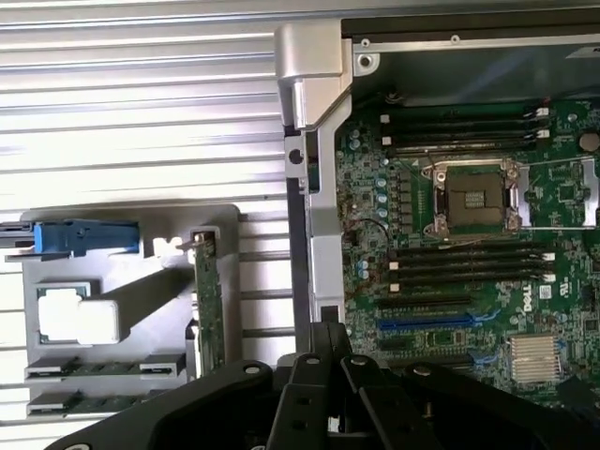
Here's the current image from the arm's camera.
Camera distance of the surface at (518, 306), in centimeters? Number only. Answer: 36.2
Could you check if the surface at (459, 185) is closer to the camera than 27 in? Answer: yes
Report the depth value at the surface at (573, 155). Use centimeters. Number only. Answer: 35.6
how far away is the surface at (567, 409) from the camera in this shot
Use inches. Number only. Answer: 14.3
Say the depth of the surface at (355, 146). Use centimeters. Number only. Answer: 35.1
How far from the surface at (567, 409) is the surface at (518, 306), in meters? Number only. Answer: 0.115
